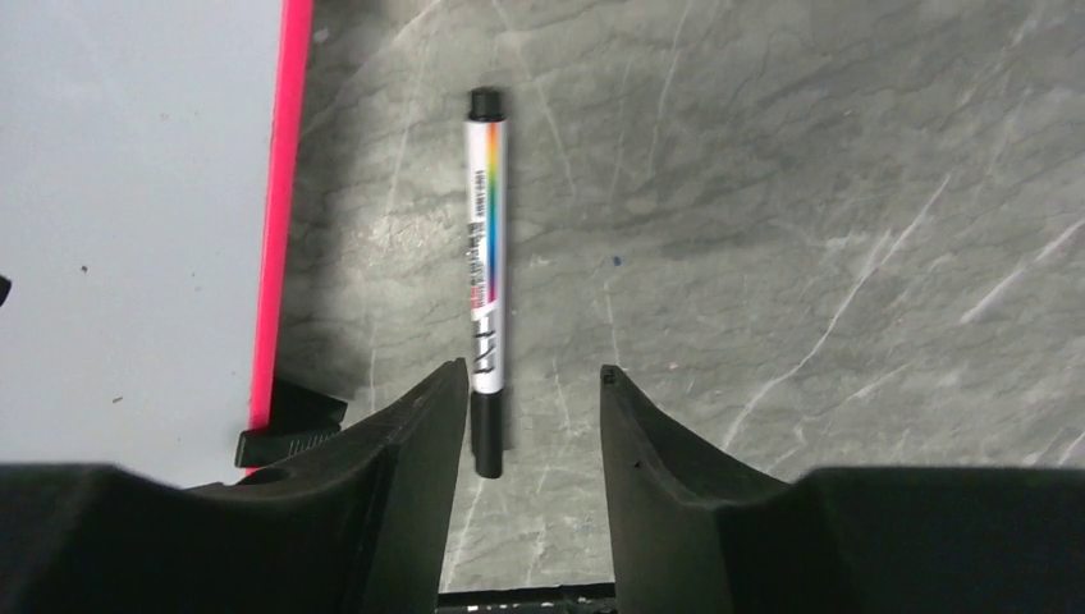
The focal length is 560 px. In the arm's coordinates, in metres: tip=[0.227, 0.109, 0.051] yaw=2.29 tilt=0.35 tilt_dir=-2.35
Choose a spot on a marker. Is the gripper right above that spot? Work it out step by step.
Marker: pixel (484, 128)
Where the gripper would land: (539, 294)
Offset right in the picture ≈ -0.014 m
Offset up in the picture ≈ 0.057 m
Picture right, in the arm's axes = (cos(yaw), sin(yaw)) = (cos(2.29), sin(2.29)) = (-0.659, 0.752)
Picture up, in the arm's axes = (-sin(yaw), cos(yaw)) = (-0.752, -0.659)
Move = offset right × picture right + offset up × picture up = -0.014 × (-0.659, 0.752) + 0.057 × (-0.752, -0.659) = (-0.034, -0.048) m
New position = tip + move = (0.227, 0.109) + (-0.034, -0.048) = (0.193, 0.061) m
Length of the move = √((-0.034)² + (-0.048)²) = 0.059 m
Lined up (within 0.02 m)? 0.059 ≥ 0.02, so no
